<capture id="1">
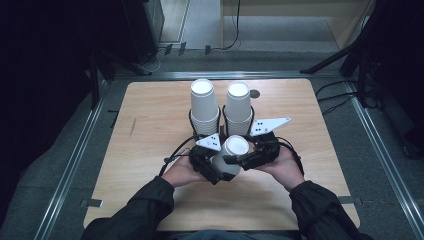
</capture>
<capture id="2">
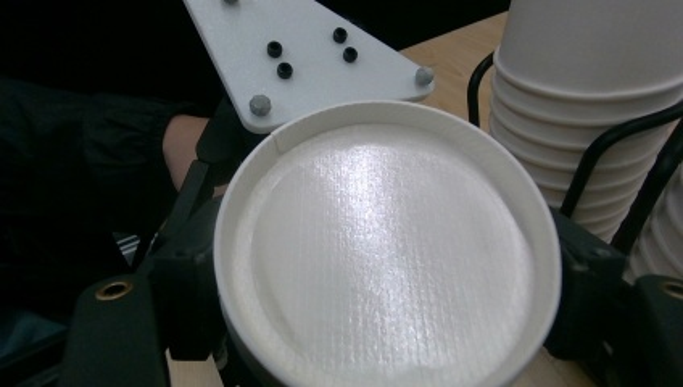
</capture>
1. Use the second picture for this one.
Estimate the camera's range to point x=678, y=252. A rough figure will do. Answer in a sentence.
The z-distance from the camera to point x=678, y=252 is 14 cm.
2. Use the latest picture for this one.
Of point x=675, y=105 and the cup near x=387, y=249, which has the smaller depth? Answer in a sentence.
Of point x=675, y=105 and the cup near x=387, y=249, the lower depth value goes to the cup near x=387, y=249.
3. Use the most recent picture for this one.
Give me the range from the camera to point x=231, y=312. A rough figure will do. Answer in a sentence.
Judging by eye, point x=231, y=312 is 7 cm from the camera.
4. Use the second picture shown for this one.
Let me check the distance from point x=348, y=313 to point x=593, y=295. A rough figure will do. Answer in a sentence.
The 3D distance between point x=348, y=313 and point x=593, y=295 comes to 5 cm.
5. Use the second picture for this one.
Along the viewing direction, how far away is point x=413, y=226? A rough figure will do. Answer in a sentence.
The scene depth at point x=413, y=226 is 8 cm.
